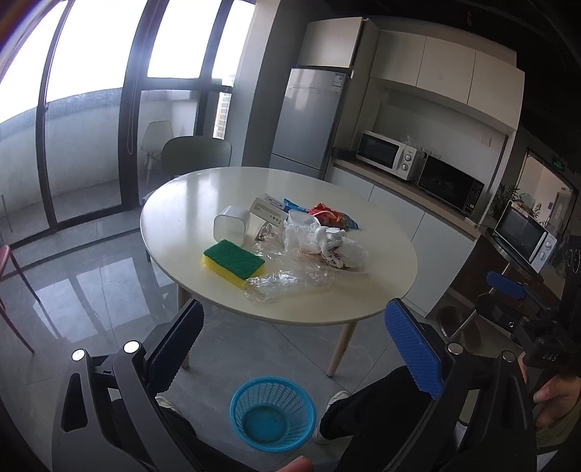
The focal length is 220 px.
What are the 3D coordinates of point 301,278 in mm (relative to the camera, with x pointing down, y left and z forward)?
(56, -11, 318)

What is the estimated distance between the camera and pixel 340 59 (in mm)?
1128

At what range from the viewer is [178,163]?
114.1 centimetres

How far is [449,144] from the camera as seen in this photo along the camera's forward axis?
1226mm

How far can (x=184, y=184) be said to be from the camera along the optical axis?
0.585 m

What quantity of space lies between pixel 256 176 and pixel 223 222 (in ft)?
1.512

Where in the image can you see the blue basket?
[272,414]

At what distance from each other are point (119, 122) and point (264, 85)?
116.6cm

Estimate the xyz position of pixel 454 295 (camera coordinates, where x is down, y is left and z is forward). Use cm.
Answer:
(46.9, -135.5, 148.7)

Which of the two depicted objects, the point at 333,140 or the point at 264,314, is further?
the point at 333,140

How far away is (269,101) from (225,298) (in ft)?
5.531

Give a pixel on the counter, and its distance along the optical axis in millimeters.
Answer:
(203,196), 542 millimeters

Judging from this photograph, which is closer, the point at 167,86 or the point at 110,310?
the point at 110,310

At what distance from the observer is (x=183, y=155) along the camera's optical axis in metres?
1.142

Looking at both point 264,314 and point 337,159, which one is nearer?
point 264,314

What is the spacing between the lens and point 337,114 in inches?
50.47

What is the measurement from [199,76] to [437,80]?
1815 millimetres

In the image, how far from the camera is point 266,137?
5.519ft

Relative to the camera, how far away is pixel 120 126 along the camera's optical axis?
1.144 meters
